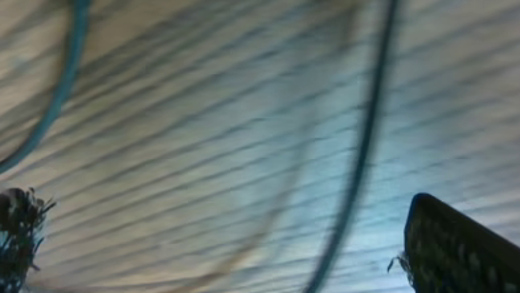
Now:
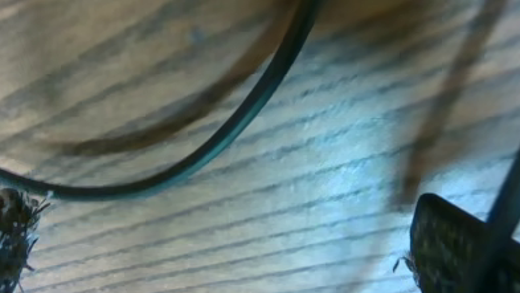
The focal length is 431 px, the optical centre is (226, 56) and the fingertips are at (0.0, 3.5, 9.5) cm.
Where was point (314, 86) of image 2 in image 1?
[100, 92]
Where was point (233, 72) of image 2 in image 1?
[47, 84]
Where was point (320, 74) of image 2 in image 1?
[102, 83]
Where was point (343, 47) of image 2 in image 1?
[109, 66]
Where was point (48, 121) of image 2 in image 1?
out of view
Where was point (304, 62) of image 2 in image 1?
[87, 77]
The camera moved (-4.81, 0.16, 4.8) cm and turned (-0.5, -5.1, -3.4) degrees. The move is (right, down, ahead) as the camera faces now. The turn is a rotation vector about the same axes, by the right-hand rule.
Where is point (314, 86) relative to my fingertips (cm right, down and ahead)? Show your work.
Match in image 1: (100, 92)
Lens distortion: small
Corrected for the turn = (100, 92) rotated by (0.5, 5.1, 3.4) degrees = (139, 81)
Parallax in x = 139 − 314 = -175 px
Pixels from centre = 139 − 226 = -87 px
Depth = (focal length × move right − pixels from centre × move ahead) ÷ parallax = (431 × (-4.81) − (-87) × 4.8) ÷ (-175) = (-2073.11 − (-417.6)) ÷ (-175) = -1655.51 ÷ (-175) = 9.5 cm
Right of the camera = (x − centre x) × depth ÷ focal length = (314 − 226) × 9.5 ÷ 431 = 1.9 cm
Down from the camera = (y − centre y) × depth ÷ focal length = (86 − 56) × 9.5 ÷ 431 = 0.7 cm
From the fingertips = (right, down, depth) − fingertips = (1.9, 0.7, 9.5) − (0.0, 3.5, 9.5) = (1.9, -2.8, 0.0) cm
Between the fingers? no
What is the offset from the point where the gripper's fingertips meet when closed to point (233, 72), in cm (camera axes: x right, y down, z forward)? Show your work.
Match in image 1: (47, 84)
Lens distortion: small
Corrected for the turn = (47, 84) rotated by (0.5, 5.1, 3.4) degrees = (89, 70)
Parallax in x = 89 − 233 = -144 px
Pixels from centre = 89 − 226 = -137 px
Depth = (focal length × move right − pixels from centre × move ahead) ÷ parallax = (431 × (-4.81) − (-137) × 4.8) ÷ (-144) = (-2073.11 − (-657.6)) ÷ (-144) = -1415.51 ÷ (-144) = 9.8 cm
Right of the camera = (x − centre x) × depth ÷ focal length = (233 − 226) × 9.8 ÷ 431 = 0.2 cm
Down from the camera = (y − centre y) × depth ÷ focal length = (72 − 56) × 9.8 ÷ 431 = 0.4 cm
From the fingertips = (right, down, depth) − fingertips = (0.2, 0.4, 9.8) − (0.0, 3.5, 9.5) = (0.2, -3.1, 0.3) cm
Between the fingers? no
